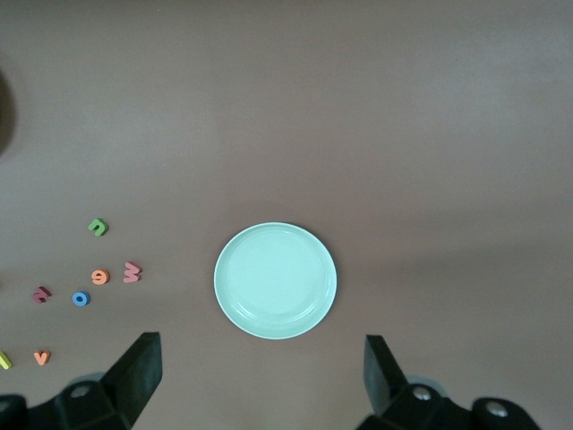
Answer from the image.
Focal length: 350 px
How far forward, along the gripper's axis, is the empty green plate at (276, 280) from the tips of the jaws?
The empty green plate at (276, 280): 40.4 centimeters.
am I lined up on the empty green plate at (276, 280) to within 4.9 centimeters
Nope
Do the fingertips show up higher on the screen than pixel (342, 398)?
Yep.
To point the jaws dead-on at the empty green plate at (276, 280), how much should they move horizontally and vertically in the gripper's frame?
You'd move 0.6 centimeters to the left and 9.4 centimeters down.
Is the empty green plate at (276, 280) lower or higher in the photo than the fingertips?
The empty green plate at (276, 280) is higher in the photo.
